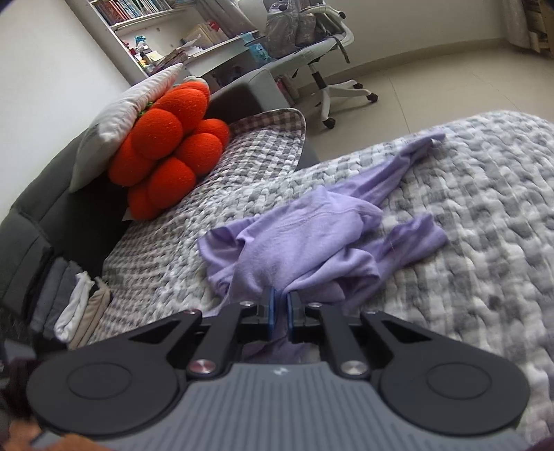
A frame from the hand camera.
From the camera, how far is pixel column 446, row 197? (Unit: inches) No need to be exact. The depth is 8 inches.
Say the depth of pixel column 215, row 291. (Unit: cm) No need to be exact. 28 centimetres.
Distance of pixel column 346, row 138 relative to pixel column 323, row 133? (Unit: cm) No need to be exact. roughly 18 centimetres
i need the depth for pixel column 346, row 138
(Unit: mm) It's roughly 1191 millimetres from the lens.
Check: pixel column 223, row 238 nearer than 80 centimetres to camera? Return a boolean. True
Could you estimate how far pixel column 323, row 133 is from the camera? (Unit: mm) 1334 millimetres, roughly.
